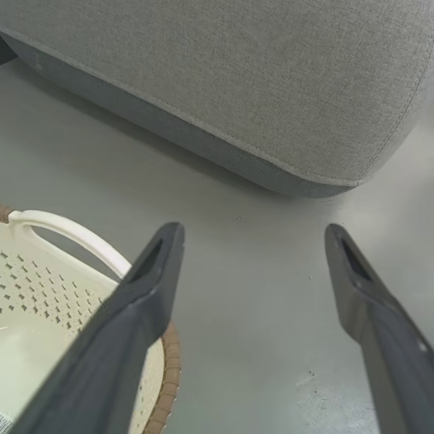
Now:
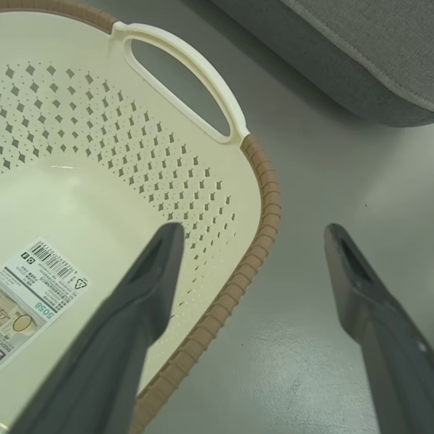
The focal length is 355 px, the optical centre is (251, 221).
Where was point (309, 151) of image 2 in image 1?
[244, 238]
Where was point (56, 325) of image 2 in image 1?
out of view
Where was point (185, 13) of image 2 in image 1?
[108, 133]
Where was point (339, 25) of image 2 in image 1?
[236, 131]
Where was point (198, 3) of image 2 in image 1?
[120, 120]
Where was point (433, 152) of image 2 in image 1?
[368, 203]
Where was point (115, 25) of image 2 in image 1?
[10, 215]
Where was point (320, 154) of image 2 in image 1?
[256, 238]
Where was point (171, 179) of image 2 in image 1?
hidden
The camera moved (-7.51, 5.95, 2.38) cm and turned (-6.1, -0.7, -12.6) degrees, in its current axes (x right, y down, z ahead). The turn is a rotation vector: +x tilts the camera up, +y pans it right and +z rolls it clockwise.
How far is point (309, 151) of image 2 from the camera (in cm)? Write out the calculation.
Match in image 1: (244, 238)
Lens distortion: small
Without the rotation = (244, 238) rotated by (6.1, 0.7, 12.6) degrees = (249, 199)
Parallax in x = 249 - 309 = -60 px
Pixels from centre = 249 - 251 = -2 px
Depth = (focal length × move right - pixels from centre × move ahead) / parallax = (355 × (-7.51) - (-2) × 2.38) / (-60) = (-2666.05 - (-4.76)) / (-60) = -2661.29 / (-60) = 44.4 cm
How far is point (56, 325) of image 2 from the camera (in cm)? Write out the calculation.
Match in image 1: out of view, so can't triangulate
Depth by eye ≈ 26.3 cm
